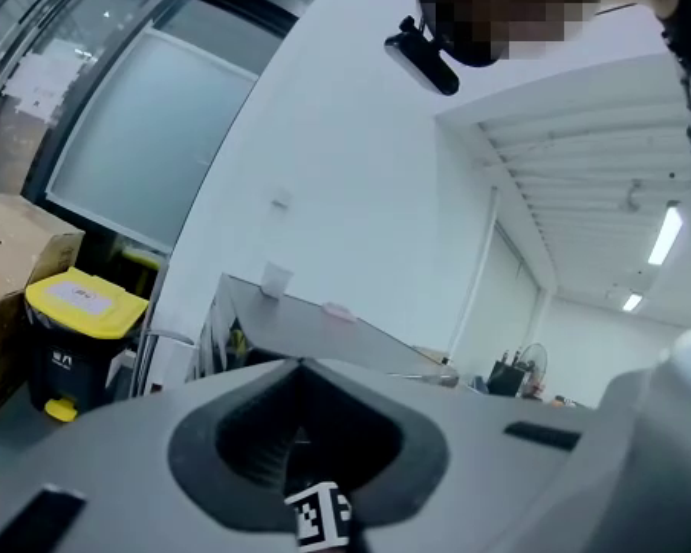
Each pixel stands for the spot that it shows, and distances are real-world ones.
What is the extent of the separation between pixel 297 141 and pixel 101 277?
1351mm

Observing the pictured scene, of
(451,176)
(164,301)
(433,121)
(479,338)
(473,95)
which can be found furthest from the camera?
(479,338)

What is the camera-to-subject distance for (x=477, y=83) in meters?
1.201

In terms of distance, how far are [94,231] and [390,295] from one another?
1847mm

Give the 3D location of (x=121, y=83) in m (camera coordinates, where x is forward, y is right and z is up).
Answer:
(0.638, -1.215, 1.081)

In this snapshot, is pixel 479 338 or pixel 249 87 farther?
pixel 479 338

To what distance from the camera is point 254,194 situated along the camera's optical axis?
95.6cm

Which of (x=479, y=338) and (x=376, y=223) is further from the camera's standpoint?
(x=479, y=338)

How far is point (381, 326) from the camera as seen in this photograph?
1557mm

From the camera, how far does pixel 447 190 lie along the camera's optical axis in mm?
1711

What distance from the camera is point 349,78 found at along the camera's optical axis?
107.8 cm

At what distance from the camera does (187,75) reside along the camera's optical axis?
2.772ft

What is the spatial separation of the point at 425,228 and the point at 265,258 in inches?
45.15

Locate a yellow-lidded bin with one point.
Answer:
[81, 326]

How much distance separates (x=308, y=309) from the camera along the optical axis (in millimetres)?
701

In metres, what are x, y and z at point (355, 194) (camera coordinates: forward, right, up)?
(1.249, 0.065, 0.453)

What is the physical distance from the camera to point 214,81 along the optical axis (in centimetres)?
94.7

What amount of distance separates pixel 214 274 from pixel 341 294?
694 mm
